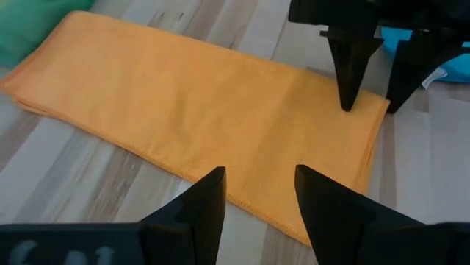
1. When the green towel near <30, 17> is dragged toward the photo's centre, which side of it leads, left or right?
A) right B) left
A)
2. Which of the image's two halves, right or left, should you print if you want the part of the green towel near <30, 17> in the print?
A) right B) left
B)
